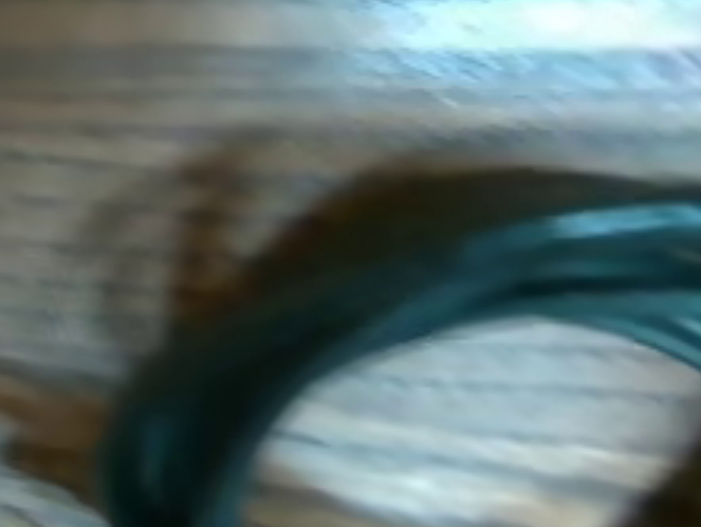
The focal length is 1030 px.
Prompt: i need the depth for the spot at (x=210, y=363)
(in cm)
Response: Roughly 12.8 cm.

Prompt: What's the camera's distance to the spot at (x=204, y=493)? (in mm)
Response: I'd estimate 133 mm.

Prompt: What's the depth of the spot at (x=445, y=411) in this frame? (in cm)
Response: It's roughly 15.1 cm from the lens.

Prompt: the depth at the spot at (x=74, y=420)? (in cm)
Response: About 14.4 cm from the camera.

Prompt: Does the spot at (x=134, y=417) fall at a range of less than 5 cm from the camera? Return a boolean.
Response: False

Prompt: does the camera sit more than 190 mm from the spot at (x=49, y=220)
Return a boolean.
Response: False

